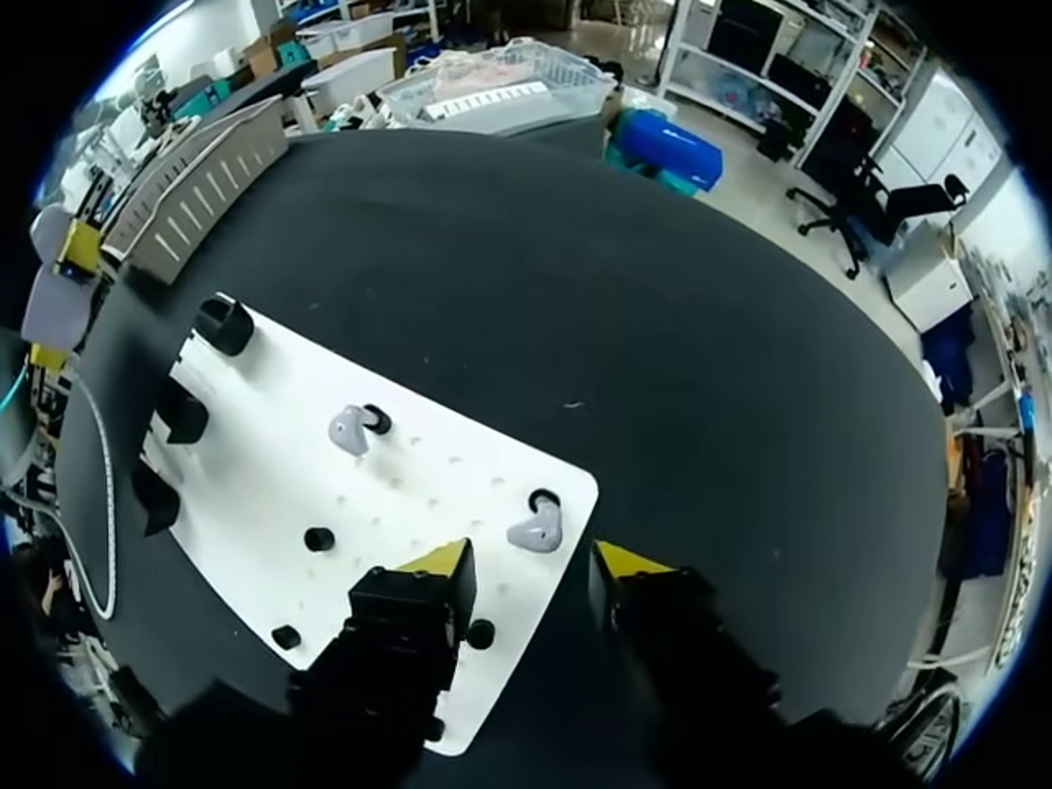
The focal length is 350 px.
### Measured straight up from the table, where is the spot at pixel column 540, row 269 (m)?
0.000 metres

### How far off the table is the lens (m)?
0.153 metres

